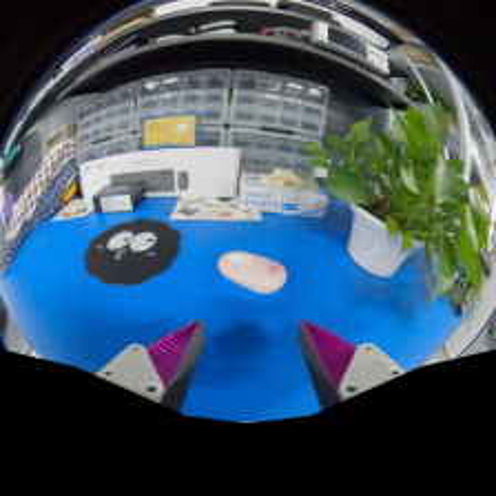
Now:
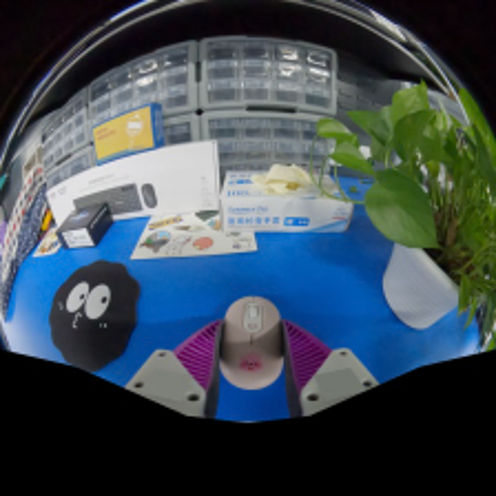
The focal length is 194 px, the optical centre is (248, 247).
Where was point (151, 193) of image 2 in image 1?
[185, 179]
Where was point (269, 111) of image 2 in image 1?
[275, 132]
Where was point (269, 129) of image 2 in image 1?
[273, 145]
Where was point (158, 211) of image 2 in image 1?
[187, 193]
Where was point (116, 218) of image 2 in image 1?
[149, 195]
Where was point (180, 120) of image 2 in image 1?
[212, 130]
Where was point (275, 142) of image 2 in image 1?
[277, 155]
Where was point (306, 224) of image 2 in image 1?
[295, 209]
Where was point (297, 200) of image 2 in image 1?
[290, 192]
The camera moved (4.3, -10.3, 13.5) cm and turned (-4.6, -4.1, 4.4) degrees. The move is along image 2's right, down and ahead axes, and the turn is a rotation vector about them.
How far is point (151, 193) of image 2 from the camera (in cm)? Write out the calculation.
In image 1: (185, 179)
Lens distortion: too large to triangulate
Depth ≈ 34.5 cm
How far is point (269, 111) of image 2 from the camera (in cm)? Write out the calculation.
In image 1: (275, 132)
Lens distortion: too large to triangulate
Depth ≈ 31.6 cm
